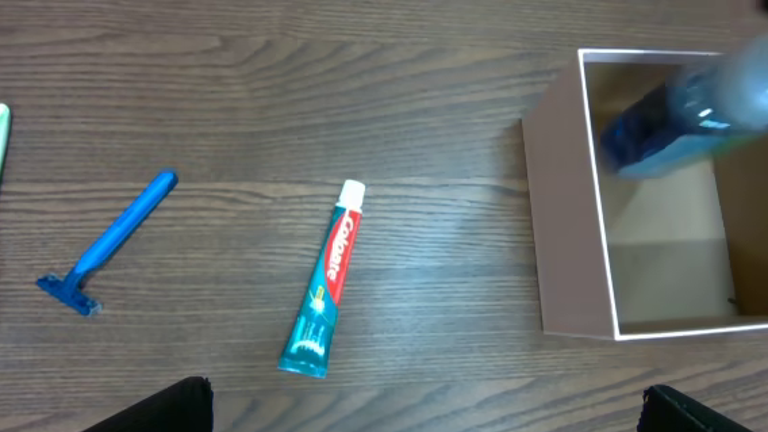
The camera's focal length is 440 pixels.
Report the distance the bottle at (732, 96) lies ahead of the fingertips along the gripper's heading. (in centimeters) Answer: I'd say 16.7 centimeters.
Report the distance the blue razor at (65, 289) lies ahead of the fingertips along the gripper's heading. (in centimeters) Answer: I'd say 18.0 centimeters.
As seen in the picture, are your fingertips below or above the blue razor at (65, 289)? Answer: The fingertips appear below the blue razor at (65, 289) in the picture.
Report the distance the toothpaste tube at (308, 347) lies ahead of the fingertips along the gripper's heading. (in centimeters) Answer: I'd say 17.8 centimeters.
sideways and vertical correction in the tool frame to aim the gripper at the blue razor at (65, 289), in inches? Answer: Aligning the claw with the blue razor at (65, 289) in the tool frame takes 9.7 inches to the left and 3.3 inches down.
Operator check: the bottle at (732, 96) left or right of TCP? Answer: I'm going with right.
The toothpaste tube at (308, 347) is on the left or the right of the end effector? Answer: Going by the photo, left.
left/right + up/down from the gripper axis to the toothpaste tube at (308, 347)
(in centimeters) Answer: The gripper should go 8.5 centimeters to the left and 13.1 centimeters down.
